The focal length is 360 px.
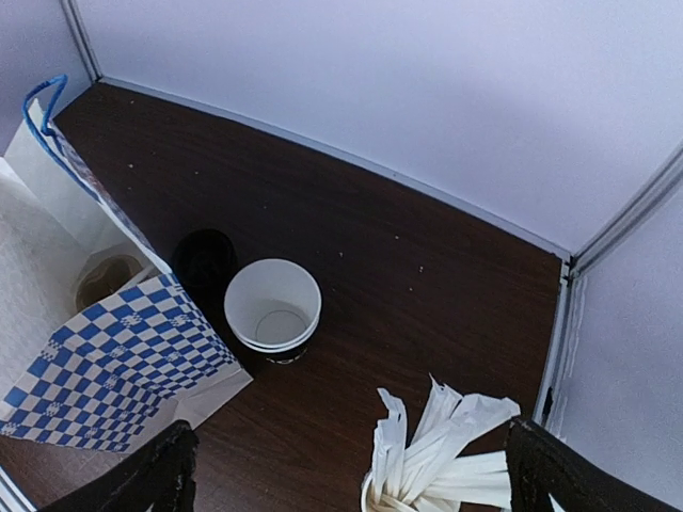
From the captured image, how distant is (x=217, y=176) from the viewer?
553 millimetres

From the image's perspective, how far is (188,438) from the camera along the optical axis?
88 millimetres

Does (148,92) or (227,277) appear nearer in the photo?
(227,277)

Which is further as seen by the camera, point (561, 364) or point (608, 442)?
point (561, 364)

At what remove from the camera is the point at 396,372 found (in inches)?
16.54

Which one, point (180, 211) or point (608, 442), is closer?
point (608, 442)

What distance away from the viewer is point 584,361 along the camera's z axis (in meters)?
0.431

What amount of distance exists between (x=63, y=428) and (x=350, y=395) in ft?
1.005

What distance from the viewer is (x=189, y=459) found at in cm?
8.6

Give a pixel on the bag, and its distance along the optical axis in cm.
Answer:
[117,368], 19.4 cm

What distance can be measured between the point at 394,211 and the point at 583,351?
1.184 ft

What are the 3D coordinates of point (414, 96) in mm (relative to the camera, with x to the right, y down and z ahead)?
(94, -219, 467)

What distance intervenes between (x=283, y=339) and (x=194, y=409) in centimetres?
13.1

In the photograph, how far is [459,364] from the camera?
43.0 centimetres

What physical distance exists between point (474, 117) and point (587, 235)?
271mm

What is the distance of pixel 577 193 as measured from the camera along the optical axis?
1.494ft

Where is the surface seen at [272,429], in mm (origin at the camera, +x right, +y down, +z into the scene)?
(-84, 200, 374)

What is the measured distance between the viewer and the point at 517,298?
1.588 feet
